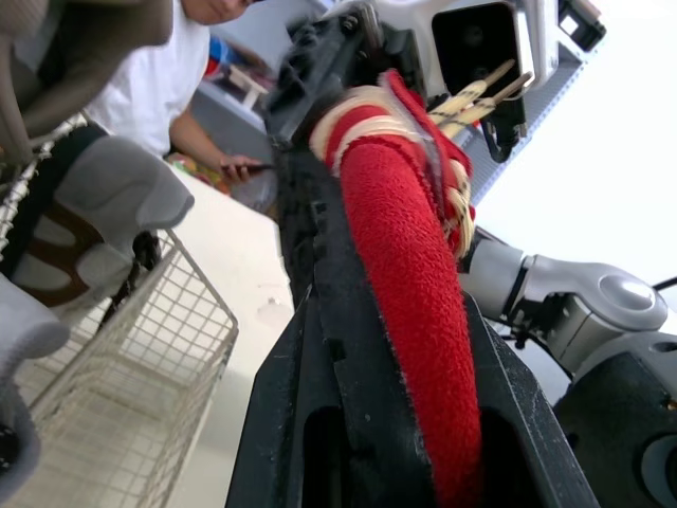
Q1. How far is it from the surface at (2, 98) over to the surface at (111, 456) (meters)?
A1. 0.245 meters

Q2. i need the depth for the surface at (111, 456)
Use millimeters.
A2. 285 millimeters

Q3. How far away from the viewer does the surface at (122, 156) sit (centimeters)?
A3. 20.6 centimeters

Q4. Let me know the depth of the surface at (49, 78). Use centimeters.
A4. 17.8 centimeters

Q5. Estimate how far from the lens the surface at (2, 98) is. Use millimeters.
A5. 143 millimeters

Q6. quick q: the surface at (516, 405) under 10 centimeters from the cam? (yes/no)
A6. yes

